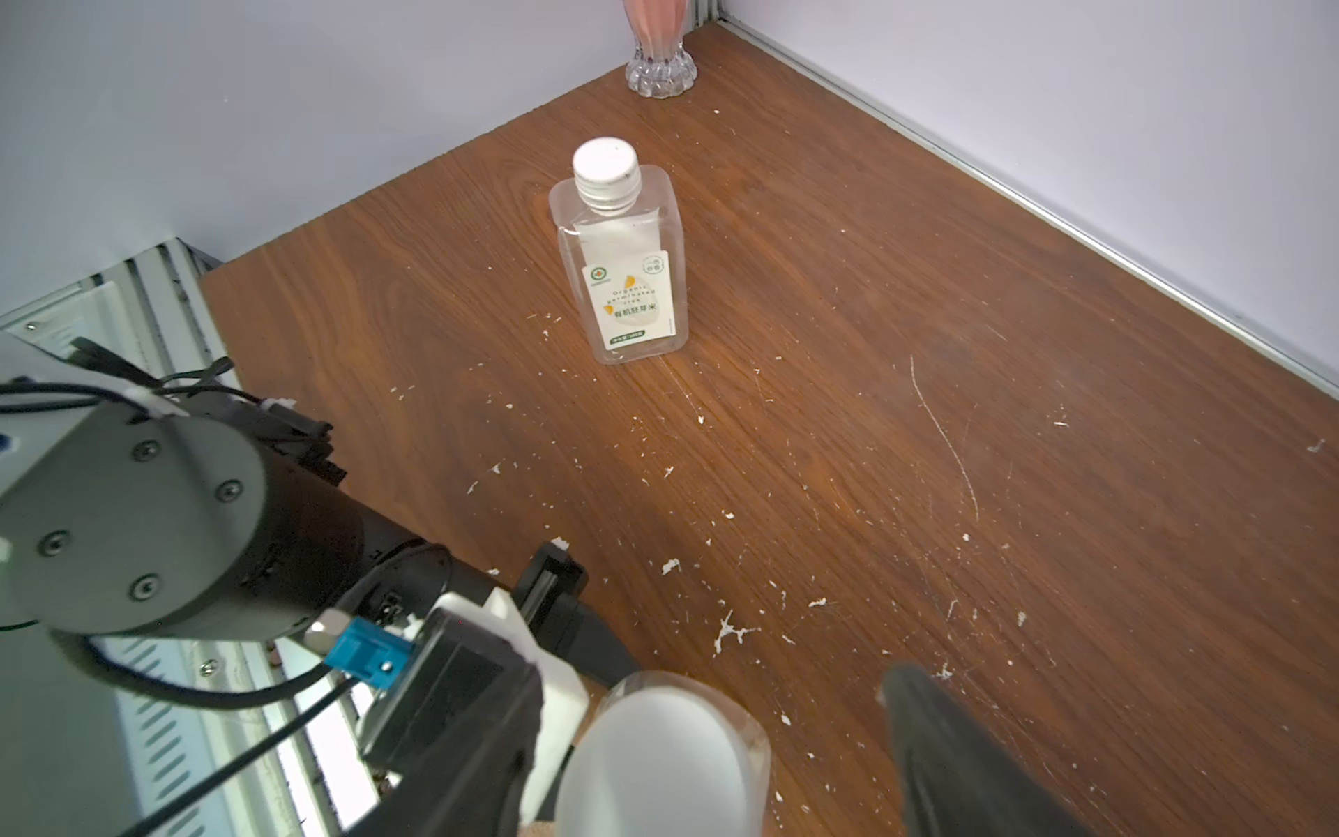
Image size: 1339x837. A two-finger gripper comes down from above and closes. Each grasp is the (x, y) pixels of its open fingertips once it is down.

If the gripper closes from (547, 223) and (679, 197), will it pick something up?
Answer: Yes

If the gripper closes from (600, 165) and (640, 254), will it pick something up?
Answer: Yes

